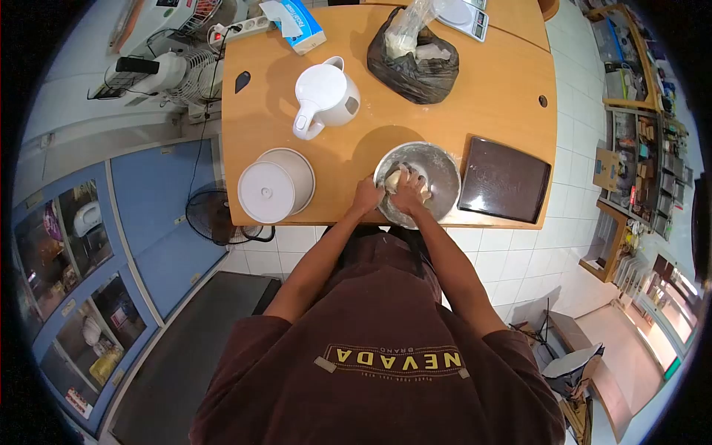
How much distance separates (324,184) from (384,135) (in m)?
0.229

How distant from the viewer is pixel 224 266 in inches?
58.36

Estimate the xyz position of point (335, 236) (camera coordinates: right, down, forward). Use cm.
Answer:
(-5.3, 1.1, 47.8)

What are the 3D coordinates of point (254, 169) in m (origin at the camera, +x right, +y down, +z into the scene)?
(-0.274, -0.160, 0.533)

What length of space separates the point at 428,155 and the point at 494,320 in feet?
1.578

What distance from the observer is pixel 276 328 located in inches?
11.10

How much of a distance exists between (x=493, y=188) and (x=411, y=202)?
340 mm

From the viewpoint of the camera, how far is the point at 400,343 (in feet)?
0.838

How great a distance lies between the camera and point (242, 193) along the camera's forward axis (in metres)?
0.549

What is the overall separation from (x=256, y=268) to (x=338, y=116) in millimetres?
1534

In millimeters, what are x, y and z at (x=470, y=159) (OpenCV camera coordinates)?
(336, -219, 620)

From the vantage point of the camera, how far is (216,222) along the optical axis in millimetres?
1179

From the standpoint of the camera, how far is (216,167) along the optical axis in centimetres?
127.3

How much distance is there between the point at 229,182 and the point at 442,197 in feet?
2.225

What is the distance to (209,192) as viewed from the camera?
1.079 meters

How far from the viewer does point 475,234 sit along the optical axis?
1478 mm

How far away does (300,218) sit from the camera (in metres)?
0.688

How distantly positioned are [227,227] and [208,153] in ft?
1.820
